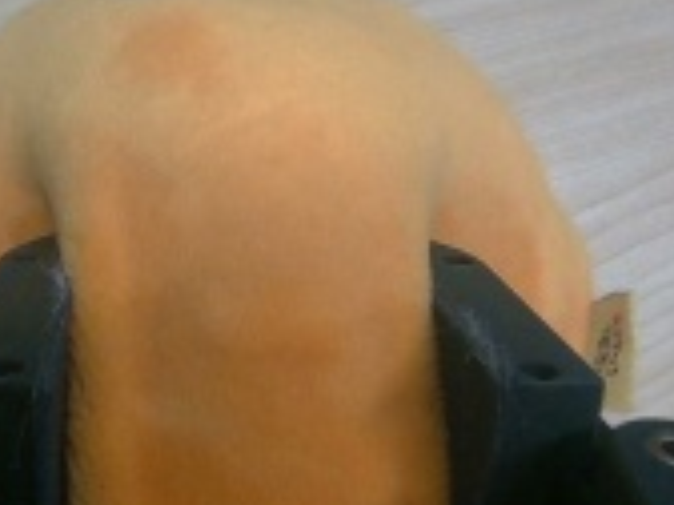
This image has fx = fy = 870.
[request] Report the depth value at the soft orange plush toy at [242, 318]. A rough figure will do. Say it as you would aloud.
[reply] nine centimetres
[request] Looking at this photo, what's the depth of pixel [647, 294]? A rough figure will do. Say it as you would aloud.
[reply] twenty-four centimetres
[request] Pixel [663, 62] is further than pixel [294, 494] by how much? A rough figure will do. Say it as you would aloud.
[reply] twenty centimetres
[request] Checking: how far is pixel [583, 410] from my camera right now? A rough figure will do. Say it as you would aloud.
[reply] eight centimetres
